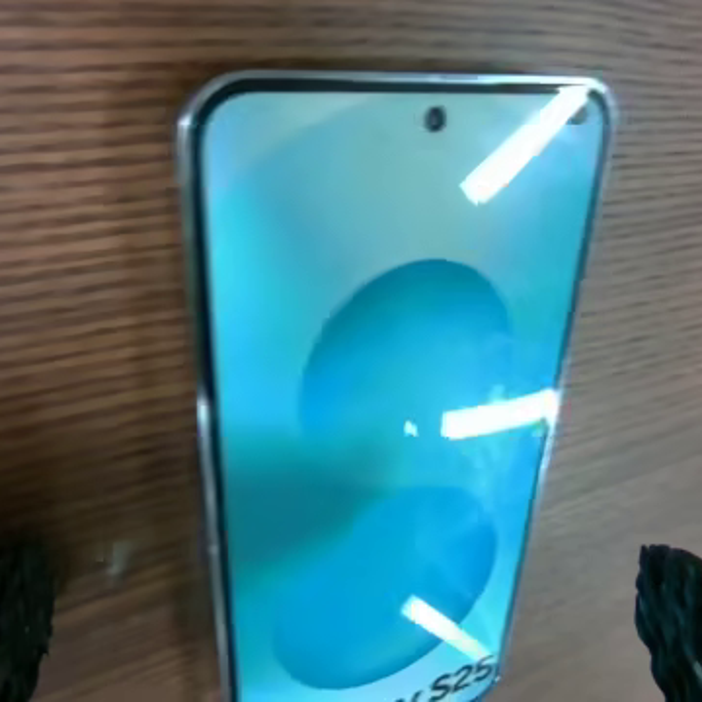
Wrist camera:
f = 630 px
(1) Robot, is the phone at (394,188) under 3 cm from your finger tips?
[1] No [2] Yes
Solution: [1] No
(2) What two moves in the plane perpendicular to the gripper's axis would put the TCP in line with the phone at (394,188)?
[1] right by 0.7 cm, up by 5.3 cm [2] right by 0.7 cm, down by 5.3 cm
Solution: [1] right by 0.7 cm, up by 5.3 cm
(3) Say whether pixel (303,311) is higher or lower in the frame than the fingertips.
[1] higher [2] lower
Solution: [1] higher
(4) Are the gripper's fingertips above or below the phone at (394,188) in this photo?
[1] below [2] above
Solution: [1] below
